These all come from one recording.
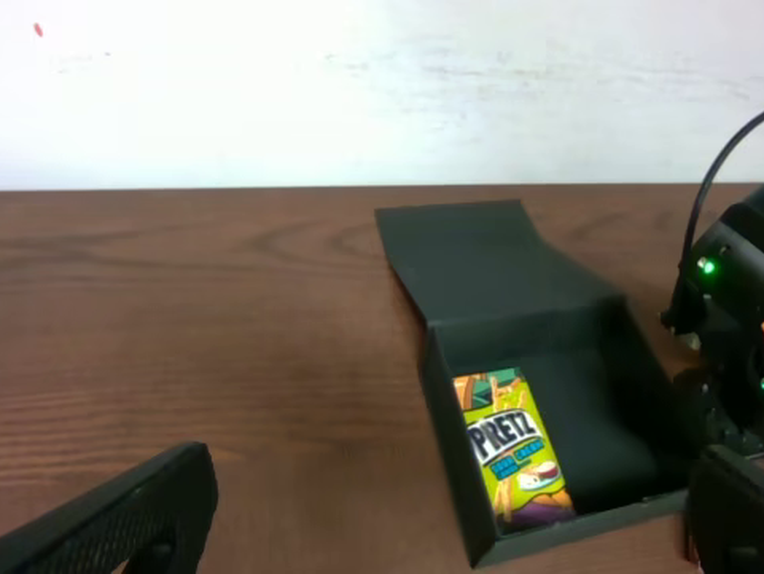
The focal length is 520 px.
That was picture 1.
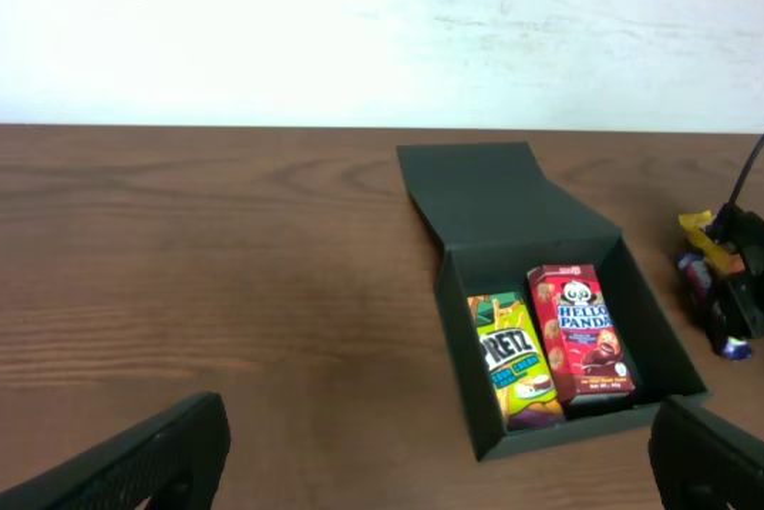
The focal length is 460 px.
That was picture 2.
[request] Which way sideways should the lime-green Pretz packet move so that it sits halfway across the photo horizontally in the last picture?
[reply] left
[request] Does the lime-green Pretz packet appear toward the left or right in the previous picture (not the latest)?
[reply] right
